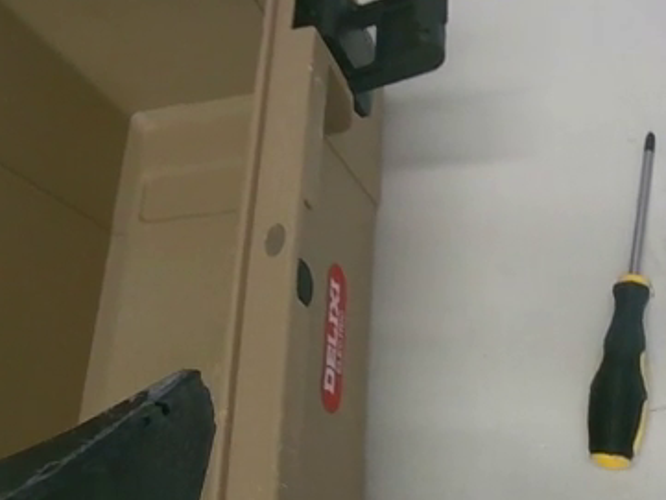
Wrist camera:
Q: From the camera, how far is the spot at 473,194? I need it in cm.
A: Estimated at 49 cm.
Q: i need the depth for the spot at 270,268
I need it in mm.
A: Roughly 313 mm from the viewpoint.
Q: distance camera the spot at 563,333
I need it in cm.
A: Depth: 43 cm.
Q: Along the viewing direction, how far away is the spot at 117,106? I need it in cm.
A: The spot at 117,106 sits about 59 cm away.
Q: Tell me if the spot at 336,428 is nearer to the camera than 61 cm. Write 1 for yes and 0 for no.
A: 1
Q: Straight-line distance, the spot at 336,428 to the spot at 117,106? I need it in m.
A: The distance is about 0.31 m.
